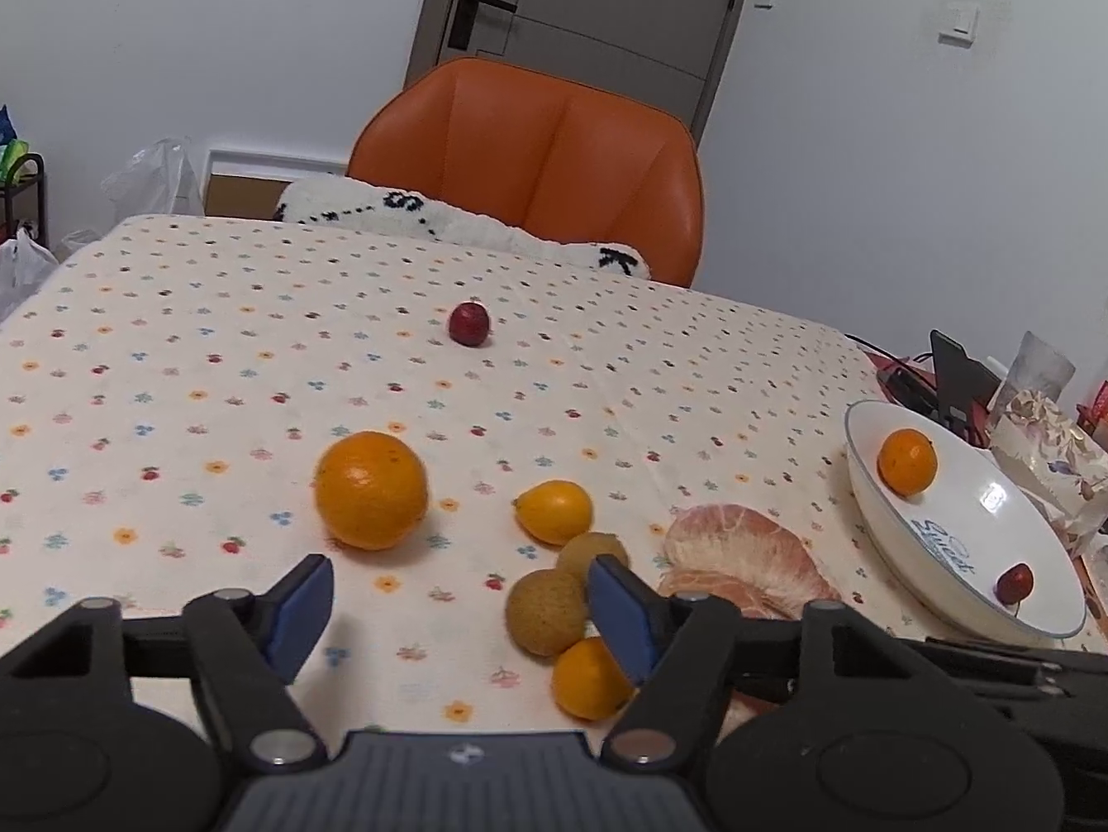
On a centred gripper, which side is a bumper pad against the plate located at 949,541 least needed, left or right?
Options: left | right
left
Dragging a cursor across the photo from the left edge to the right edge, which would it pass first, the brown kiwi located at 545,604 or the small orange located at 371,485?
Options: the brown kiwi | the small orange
the small orange
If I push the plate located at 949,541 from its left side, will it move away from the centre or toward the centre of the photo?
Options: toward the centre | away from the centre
away from the centre
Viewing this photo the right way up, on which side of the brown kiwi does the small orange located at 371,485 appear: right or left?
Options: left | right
left
